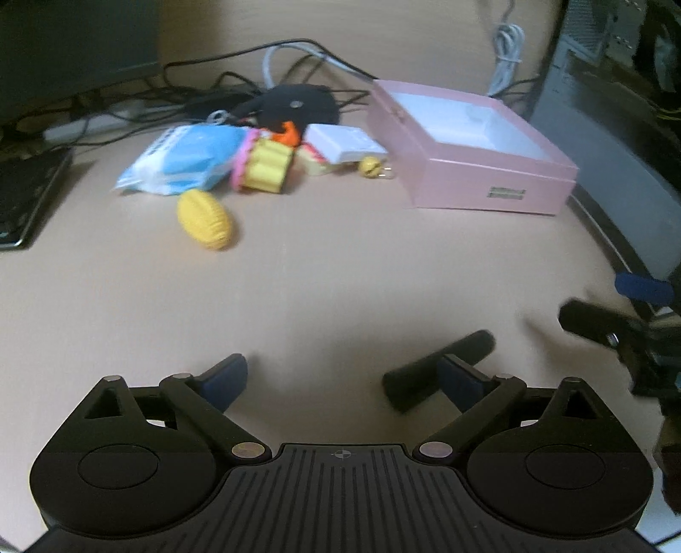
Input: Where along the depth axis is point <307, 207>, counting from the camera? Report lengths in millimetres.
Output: approx. 250 millimetres
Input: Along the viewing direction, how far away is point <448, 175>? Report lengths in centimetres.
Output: approx. 24.6 centimetres
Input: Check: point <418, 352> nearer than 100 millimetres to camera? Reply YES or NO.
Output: NO
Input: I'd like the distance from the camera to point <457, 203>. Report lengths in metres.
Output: approx. 0.273 metres
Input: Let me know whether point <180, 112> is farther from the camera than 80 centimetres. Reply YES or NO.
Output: NO
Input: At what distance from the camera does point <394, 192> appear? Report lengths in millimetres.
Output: approx. 281 millimetres
